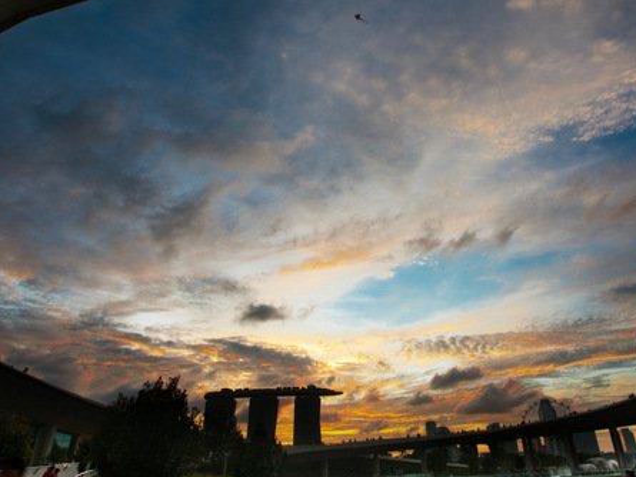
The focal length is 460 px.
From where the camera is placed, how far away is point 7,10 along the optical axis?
21.6ft

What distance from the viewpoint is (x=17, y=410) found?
59132 millimetres

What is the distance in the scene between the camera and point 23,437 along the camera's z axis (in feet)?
137

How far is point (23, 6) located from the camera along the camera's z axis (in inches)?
257

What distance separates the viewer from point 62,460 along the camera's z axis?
263 feet

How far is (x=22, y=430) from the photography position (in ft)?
139

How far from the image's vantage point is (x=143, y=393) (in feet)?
89.2

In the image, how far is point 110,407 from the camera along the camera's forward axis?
27.6 m

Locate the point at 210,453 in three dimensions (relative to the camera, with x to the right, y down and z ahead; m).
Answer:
(-11.39, 23.92, 52.49)

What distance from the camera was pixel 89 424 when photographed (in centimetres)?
7116
